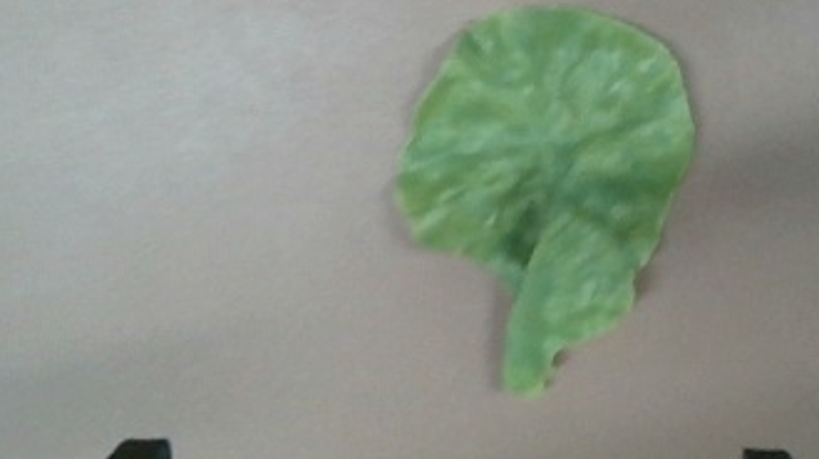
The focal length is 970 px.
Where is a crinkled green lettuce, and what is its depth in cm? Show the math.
Position in the image: (547, 157)
Endpoints: (409, 144), (656, 241)
Size in the image = sqrt((656 - 409)^2 + (241 - 144)^2) = 265 px
Real size ≈ 10.1 cm
Depth = focal length * real size / size in the image = 970 * 10.1 / 265 = 37.0 cm
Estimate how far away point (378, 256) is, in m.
0.375
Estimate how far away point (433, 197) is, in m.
0.369
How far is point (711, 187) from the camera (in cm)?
37.4
